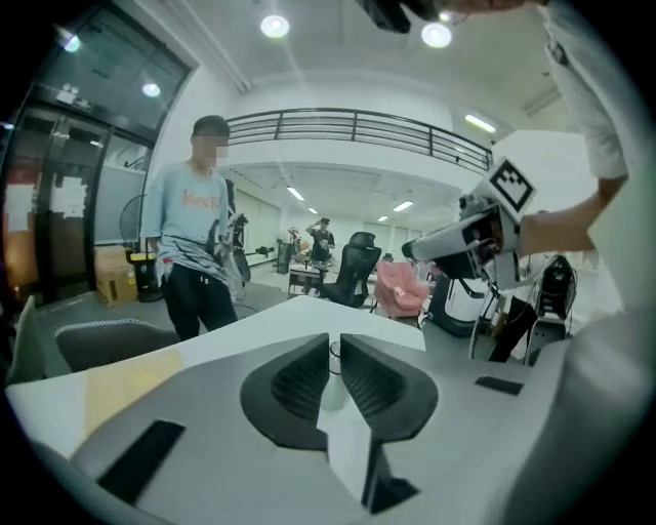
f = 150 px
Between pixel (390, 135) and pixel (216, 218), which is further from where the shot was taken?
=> Pixel (390, 135)
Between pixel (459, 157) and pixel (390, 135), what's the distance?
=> About 1.56 m
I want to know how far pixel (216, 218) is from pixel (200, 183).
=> About 0.20 m
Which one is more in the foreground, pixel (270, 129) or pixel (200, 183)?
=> Pixel (200, 183)
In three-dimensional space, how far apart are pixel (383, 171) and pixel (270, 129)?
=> About 2.52 m
